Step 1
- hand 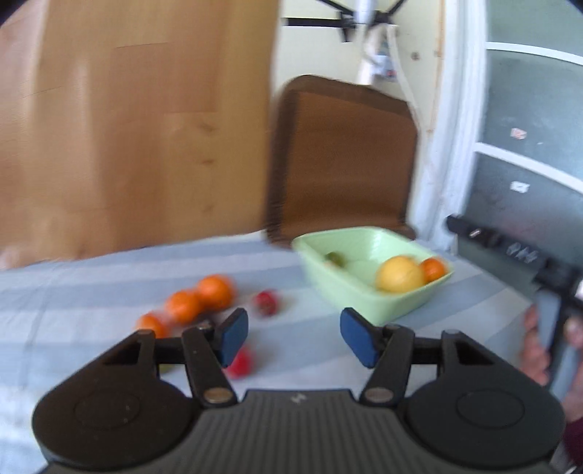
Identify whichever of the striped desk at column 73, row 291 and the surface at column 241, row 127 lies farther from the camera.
I'd go with the surface at column 241, row 127.
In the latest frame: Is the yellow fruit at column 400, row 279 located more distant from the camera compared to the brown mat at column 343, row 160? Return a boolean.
False
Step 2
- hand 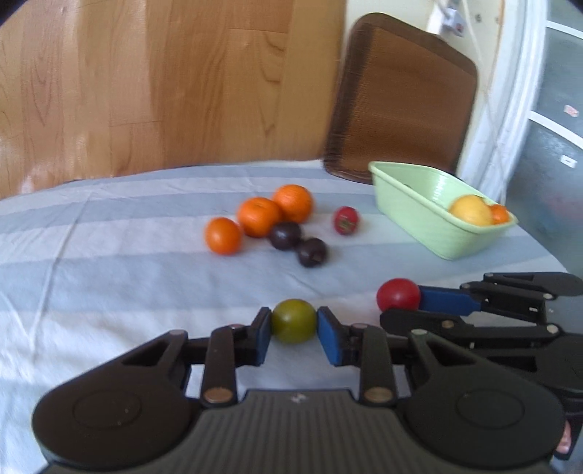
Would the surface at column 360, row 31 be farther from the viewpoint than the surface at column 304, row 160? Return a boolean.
False
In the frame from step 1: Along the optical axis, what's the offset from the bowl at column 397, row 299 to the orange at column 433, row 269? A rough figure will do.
The orange at column 433, row 269 is farther by 8 centimetres.
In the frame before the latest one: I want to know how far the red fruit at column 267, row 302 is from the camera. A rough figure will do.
About 28 centimetres.
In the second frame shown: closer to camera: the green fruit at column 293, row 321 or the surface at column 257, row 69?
the green fruit at column 293, row 321
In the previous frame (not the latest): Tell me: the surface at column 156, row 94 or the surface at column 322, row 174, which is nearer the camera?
That would be the surface at column 156, row 94.
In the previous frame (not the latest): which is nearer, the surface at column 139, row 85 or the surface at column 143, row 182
The surface at column 139, row 85 sits closer.
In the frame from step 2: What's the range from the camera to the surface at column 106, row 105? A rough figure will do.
About 28 centimetres.
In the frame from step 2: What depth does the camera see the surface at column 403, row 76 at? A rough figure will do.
The surface at column 403, row 76 sits about 39 centimetres away.
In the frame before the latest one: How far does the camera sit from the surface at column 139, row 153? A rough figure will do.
35 centimetres, roughly.
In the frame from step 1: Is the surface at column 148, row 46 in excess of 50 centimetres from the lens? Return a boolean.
False
